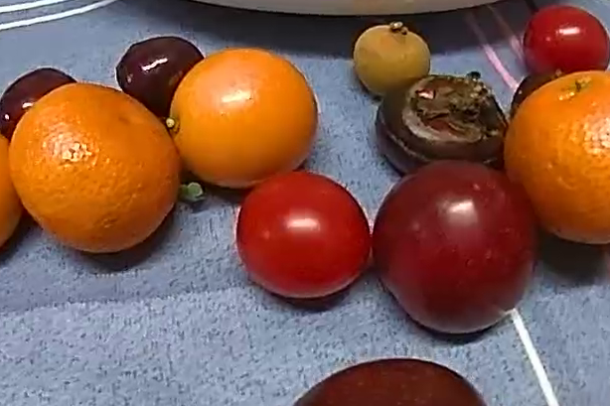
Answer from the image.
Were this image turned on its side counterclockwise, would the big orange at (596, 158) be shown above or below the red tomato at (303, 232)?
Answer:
above
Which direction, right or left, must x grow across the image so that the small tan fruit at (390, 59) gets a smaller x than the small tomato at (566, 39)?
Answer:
right
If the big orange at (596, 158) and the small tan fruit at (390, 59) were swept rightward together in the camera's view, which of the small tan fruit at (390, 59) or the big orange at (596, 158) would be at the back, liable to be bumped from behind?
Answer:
the small tan fruit
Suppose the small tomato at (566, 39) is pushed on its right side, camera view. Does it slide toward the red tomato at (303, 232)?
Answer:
yes
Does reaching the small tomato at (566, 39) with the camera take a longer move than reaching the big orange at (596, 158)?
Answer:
yes
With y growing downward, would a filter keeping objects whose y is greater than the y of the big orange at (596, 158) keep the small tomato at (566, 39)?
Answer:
no
